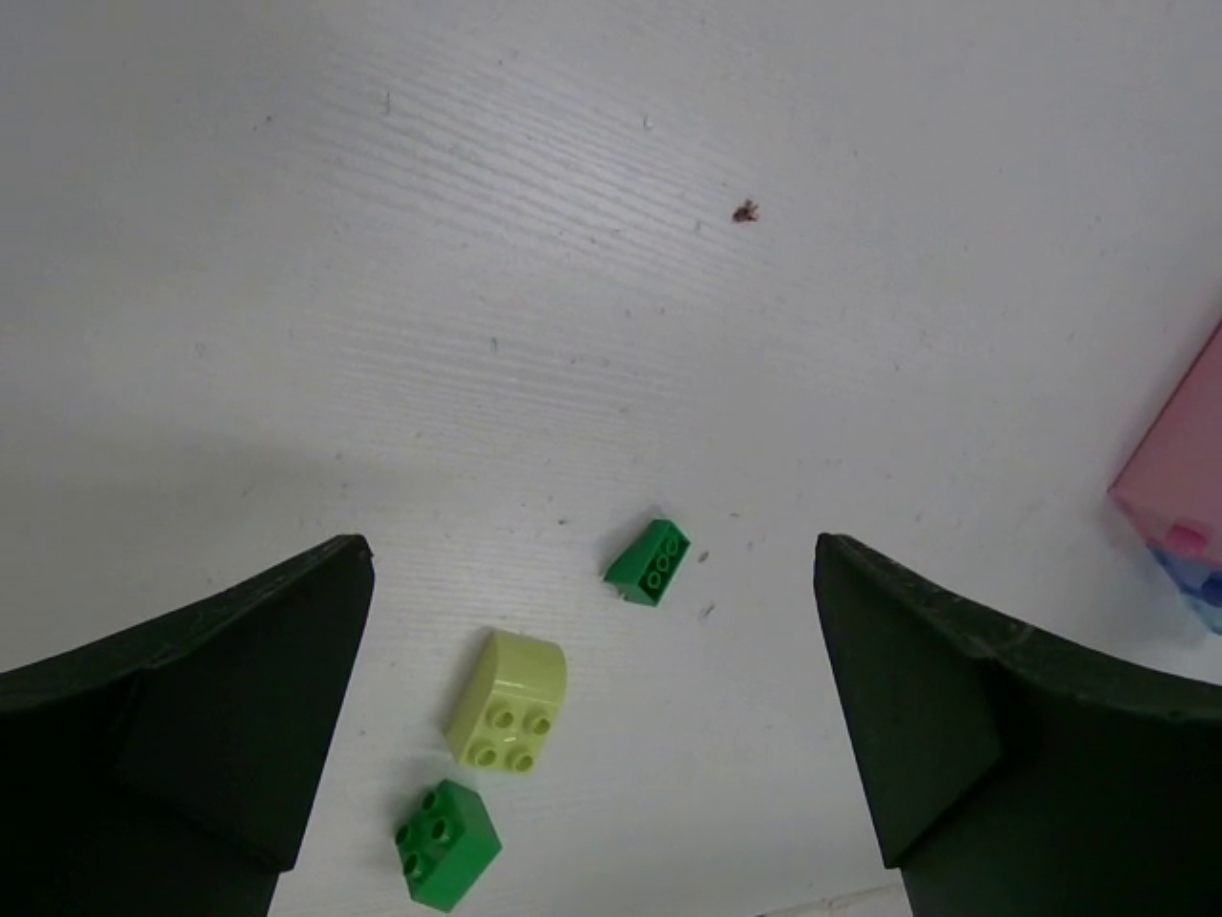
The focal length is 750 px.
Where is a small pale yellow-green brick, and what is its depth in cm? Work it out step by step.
Location: (506, 711)
Edge pixels: (480, 769), (538, 641)
Span in the image = sqrt((538 - 480)**2 + (769 - 641)**2) = 141 px
True span ~ 5.1 cm
Depth = focal length * true span / span in the image = 750 * 5.1 / 141 = 27.1 cm
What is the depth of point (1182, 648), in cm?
55.3
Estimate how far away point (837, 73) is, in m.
0.287
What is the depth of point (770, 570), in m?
0.343
